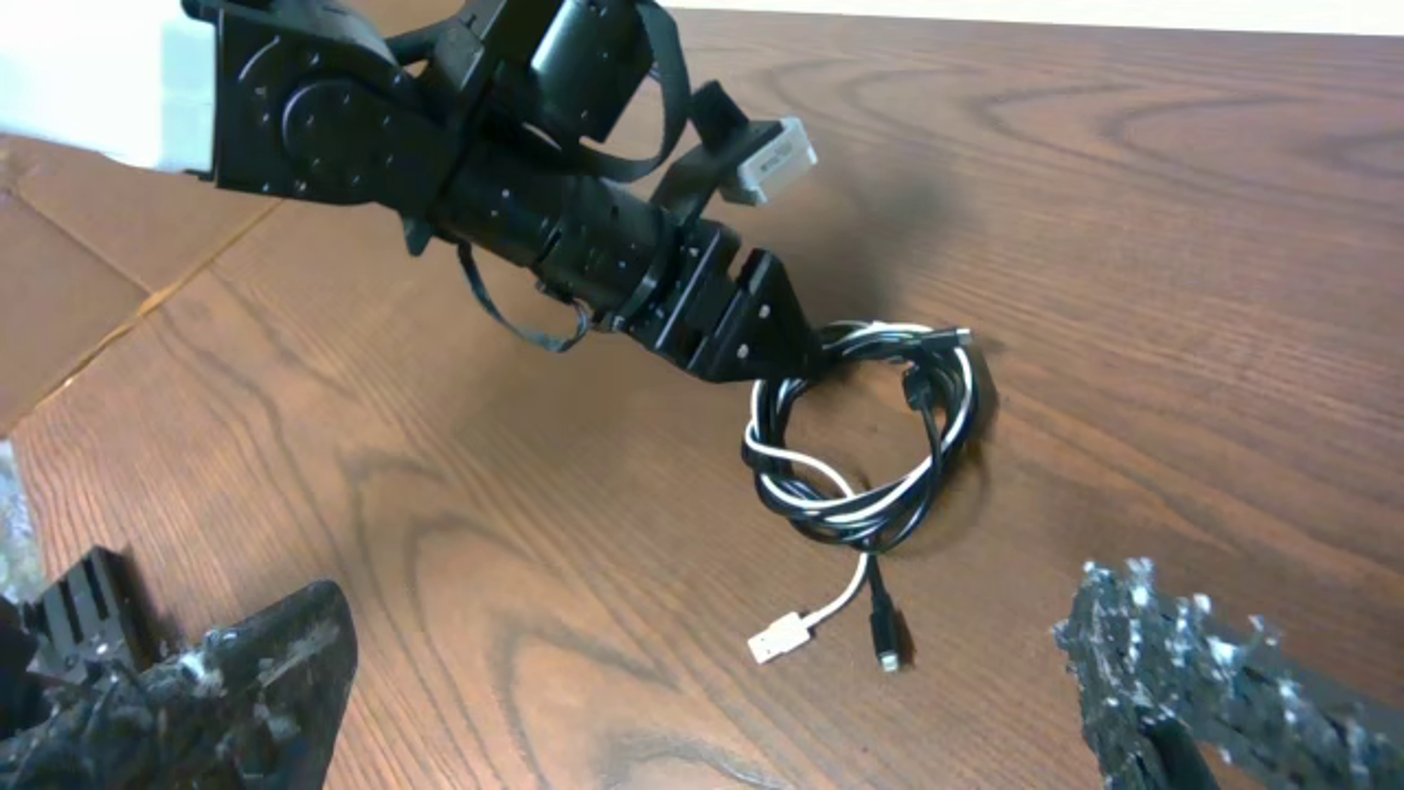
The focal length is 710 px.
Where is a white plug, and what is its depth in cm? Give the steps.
Position in the image: (782, 637)
Edge pixels: (752, 650), (803, 625)
Size in pixels = √((803 − 752)² + (650 − 625)²) = 57 px
Actual size ≈ 2.7 cm
Distance from the camera = focal length × actual size / size in pixels = 710 × 2.7 / 57 = 33.6 cm
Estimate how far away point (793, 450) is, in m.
0.387
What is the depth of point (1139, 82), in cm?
45.5
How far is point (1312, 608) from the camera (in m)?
0.263
